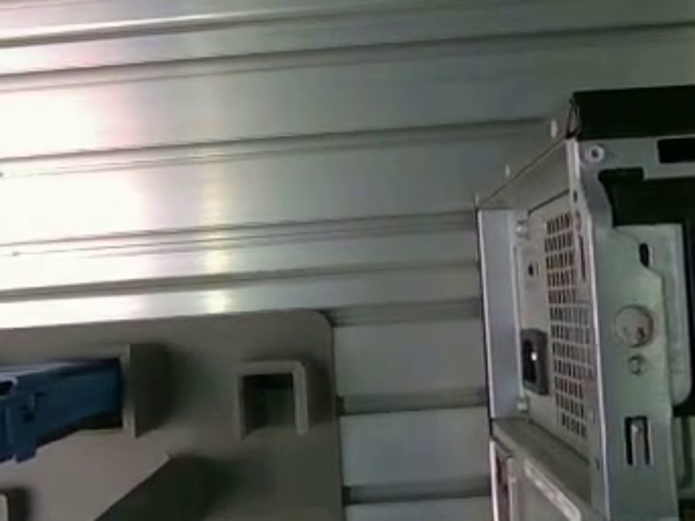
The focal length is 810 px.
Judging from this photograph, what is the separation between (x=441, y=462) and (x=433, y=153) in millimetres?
139

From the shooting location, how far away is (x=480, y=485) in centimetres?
35.9

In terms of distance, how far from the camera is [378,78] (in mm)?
370

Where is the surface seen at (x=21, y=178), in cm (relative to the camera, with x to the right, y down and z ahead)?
(-15.2, -3.8, 37.1)

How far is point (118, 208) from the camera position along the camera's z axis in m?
0.370

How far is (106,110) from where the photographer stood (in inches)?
14.65

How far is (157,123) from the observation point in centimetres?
37.1

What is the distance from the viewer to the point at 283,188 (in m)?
0.368

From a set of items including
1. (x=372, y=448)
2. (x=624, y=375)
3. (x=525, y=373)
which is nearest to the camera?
(x=624, y=375)

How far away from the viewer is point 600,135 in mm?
196

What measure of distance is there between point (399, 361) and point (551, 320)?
91 millimetres

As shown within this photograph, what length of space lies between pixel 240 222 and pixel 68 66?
11.1cm

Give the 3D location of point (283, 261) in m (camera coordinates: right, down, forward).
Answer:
(-0.029, 0.000, 0.367)

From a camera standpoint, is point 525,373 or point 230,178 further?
point 230,178

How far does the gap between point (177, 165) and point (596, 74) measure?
0.645 ft

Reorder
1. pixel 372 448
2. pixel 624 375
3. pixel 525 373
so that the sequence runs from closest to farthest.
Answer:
pixel 624 375 < pixel 525 373 < pixel 372 448

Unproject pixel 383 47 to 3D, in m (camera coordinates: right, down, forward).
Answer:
(0.016, -0.098, 0.371)

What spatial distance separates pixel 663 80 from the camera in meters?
0.368

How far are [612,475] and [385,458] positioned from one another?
183mm

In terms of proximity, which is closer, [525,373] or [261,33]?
[525,373]

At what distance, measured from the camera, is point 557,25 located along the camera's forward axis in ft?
1.213

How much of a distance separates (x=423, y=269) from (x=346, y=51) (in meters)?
0.106

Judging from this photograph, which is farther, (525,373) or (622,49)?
(622,49)
